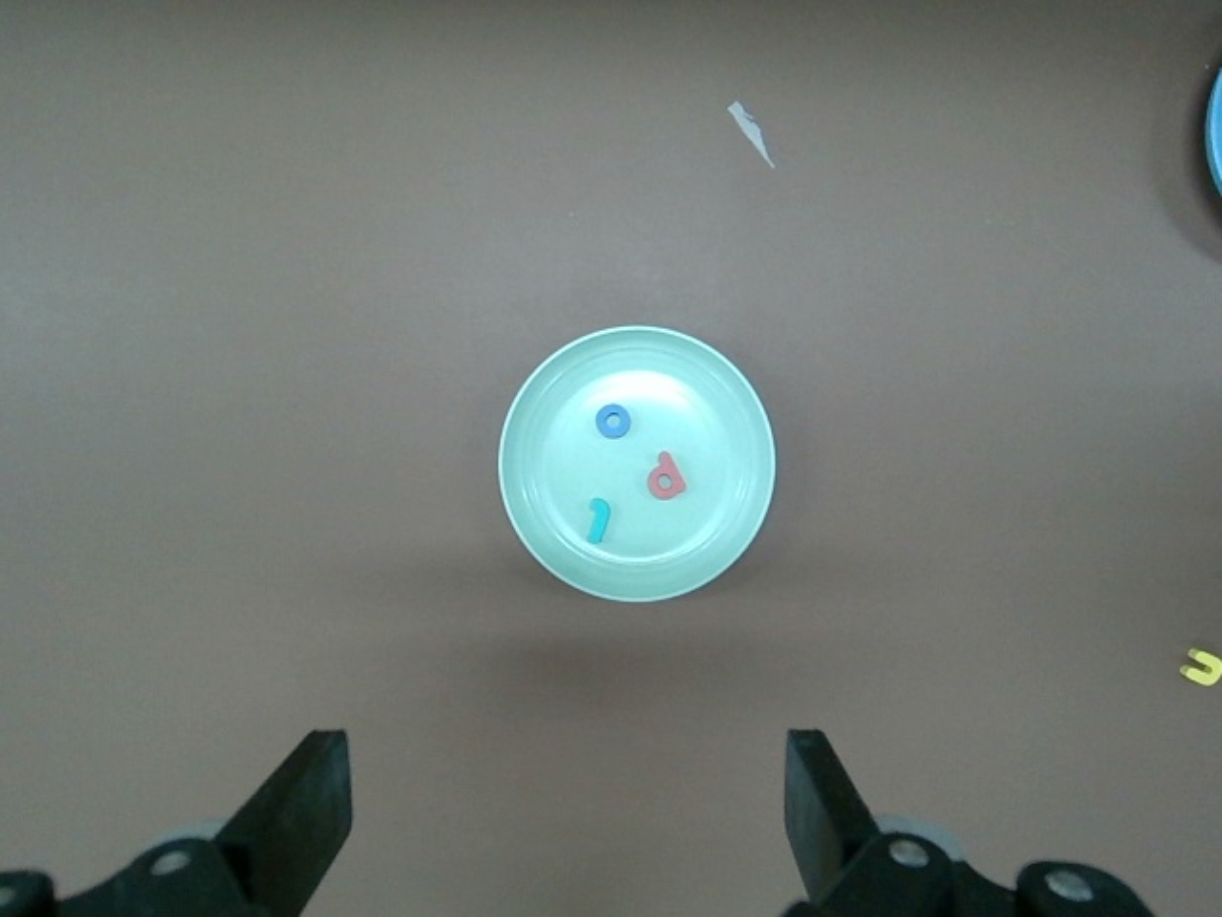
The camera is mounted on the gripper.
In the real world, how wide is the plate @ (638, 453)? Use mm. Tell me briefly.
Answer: 196 mm, roughly.
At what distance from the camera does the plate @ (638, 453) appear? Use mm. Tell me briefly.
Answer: Close to 548 mm.
